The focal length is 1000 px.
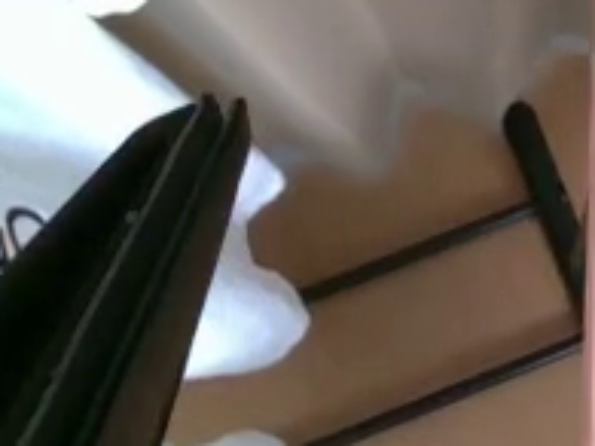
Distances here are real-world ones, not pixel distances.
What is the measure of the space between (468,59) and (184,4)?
442 mm

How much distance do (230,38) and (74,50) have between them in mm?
144

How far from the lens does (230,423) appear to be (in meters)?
1.17

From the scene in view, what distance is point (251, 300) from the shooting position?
73.6 centimetres

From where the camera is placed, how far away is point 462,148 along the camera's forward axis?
117.1cm

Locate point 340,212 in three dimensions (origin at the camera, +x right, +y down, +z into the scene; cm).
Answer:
(5.3, -1.4, 119.0)

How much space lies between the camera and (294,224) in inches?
47.19

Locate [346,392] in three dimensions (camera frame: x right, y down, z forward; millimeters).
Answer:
(59, 188, 1152)

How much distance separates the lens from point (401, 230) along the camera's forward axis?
1.17 metres

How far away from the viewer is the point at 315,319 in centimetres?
117.1

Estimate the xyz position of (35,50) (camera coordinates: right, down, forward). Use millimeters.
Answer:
(-120, -83, 508)

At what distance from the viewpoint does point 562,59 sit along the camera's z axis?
115.0 centimetres

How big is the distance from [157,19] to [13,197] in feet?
0.56

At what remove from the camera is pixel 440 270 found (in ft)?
3.77

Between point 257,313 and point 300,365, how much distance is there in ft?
1.43

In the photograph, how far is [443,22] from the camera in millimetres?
884
